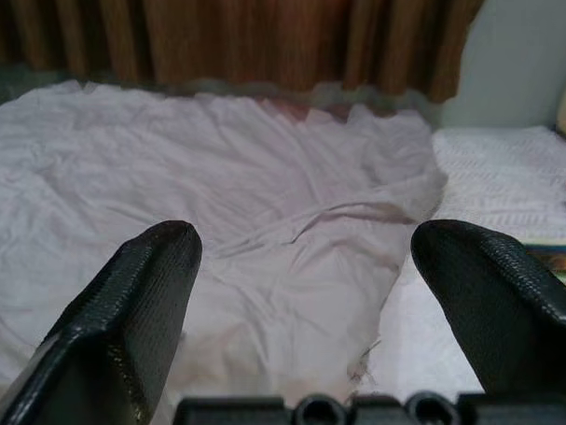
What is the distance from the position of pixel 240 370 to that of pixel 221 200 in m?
0.397

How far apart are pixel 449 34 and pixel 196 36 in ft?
2.352

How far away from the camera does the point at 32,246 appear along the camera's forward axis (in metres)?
0.574

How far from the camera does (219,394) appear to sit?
386 millimetres

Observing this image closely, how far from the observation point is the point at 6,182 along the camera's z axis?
0.716 metres

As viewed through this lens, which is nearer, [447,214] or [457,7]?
[447,214]

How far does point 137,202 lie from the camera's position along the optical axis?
0.700m

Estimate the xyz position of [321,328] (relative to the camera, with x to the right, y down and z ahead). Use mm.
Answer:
(42, 127, 416)

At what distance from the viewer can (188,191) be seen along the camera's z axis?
747 millimetres

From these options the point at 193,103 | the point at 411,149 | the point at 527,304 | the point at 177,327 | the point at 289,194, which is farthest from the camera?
the point at 193,103

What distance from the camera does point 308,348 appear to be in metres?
0.397

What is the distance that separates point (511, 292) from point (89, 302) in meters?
0.073

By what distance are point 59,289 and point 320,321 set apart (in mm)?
352

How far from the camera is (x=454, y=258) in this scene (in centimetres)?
8.6

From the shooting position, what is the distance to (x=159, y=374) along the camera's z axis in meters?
0.076

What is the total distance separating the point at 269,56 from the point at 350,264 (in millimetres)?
801

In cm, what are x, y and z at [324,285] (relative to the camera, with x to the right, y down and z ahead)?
(5.3, 9.1, 47.2)

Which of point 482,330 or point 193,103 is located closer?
point 482,330

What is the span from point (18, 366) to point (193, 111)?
0.798m

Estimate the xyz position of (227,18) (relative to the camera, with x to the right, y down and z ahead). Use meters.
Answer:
(-0.157, -0.547, 1.054)

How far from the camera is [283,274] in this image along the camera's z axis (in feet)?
1.609

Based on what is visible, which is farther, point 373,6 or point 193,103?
point 193,103

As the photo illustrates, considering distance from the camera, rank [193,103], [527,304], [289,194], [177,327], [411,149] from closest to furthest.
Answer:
[527,304], [177,327], [289,194], [411,149], [193,103]
